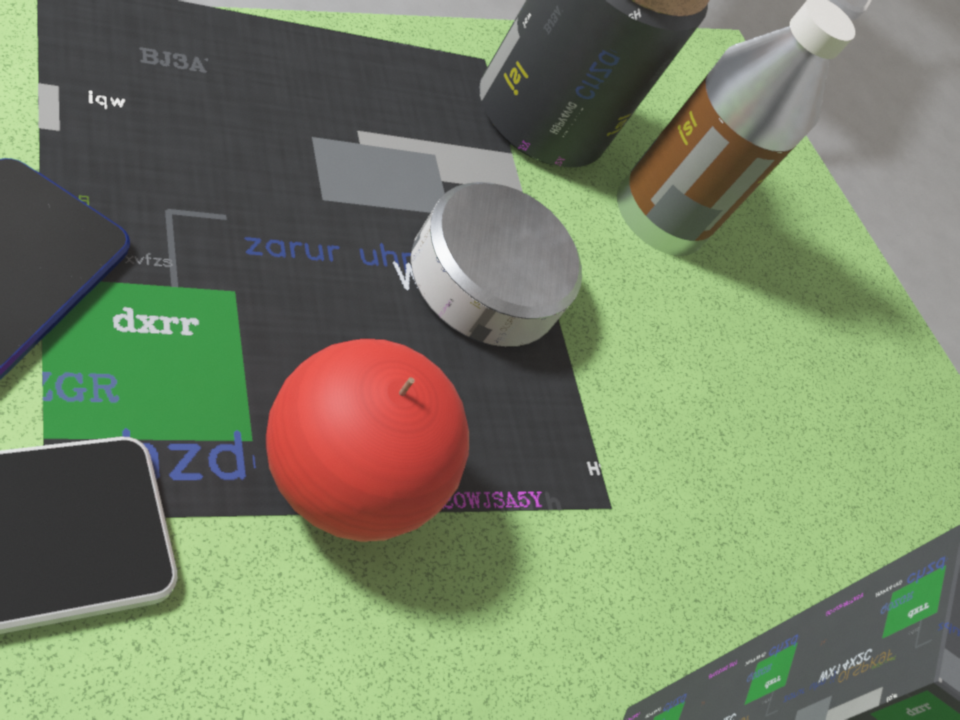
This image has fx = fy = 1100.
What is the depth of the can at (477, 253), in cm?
54.3
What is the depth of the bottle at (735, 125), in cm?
59.7
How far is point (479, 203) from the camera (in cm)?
56.1
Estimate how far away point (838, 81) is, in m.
2.727
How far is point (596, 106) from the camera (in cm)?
61.1
